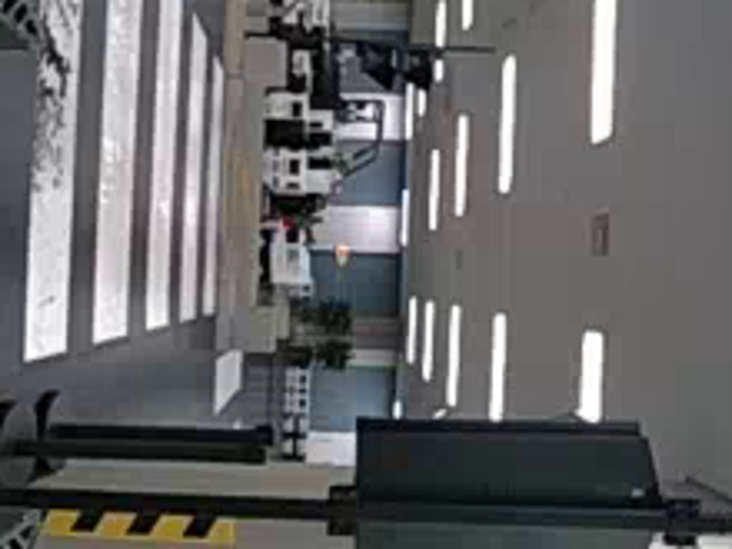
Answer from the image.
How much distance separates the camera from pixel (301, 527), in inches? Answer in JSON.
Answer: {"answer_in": 90.1}
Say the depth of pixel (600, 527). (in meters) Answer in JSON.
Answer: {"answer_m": 1.609}
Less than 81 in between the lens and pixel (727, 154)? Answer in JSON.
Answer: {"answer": false}
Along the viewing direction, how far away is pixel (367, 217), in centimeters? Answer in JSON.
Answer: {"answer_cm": 919.8}
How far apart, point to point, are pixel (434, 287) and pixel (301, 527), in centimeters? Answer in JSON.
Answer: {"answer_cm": 593.3}
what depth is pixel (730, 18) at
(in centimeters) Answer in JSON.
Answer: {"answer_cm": 296.5}
